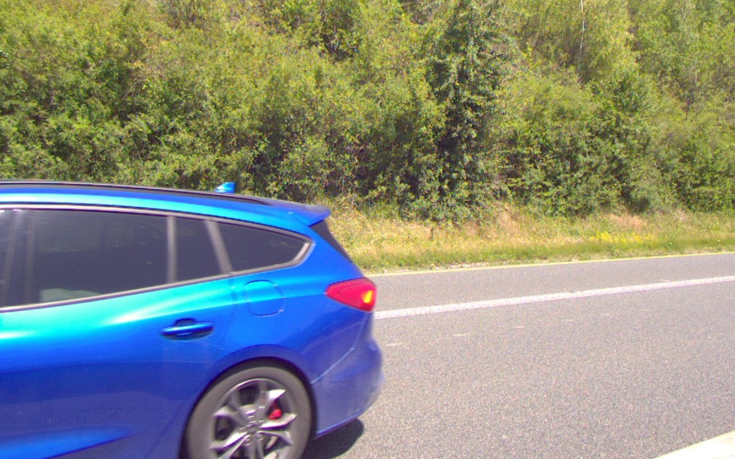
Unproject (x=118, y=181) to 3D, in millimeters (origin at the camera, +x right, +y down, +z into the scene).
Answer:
(-4890, -894, 11605)

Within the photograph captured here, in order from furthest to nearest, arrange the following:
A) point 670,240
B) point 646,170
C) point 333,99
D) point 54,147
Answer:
point 646,170 → point 670,240 → point 333,99 → point 54,147

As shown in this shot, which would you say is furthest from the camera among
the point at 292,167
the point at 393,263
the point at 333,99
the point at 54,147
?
the point at 333,99

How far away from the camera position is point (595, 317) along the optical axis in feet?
24.5

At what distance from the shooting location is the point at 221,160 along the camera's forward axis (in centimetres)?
1400

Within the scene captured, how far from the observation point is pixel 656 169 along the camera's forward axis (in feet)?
80.3

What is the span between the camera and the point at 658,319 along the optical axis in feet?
24.9

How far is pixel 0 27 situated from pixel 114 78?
2.32 meters

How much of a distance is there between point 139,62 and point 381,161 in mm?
6431

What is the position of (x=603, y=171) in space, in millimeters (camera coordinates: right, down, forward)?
(7355, -1776, 20076)

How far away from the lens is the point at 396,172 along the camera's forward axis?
1577cm

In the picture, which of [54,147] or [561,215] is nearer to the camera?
[54,147]

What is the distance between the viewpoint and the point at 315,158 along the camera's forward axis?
14.5 meters

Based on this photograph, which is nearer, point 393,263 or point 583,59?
point 393,263

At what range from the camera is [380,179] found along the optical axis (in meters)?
15.7

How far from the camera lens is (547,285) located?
9616 mm

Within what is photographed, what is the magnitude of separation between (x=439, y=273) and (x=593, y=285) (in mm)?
6930

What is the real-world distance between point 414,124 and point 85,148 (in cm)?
824

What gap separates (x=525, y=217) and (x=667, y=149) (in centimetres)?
869

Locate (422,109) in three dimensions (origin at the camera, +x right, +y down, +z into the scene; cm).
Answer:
(130, -278, 1485)

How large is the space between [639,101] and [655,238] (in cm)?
619

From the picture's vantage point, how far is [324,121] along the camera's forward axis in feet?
48.5

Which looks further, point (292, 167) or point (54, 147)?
point (292, 167)
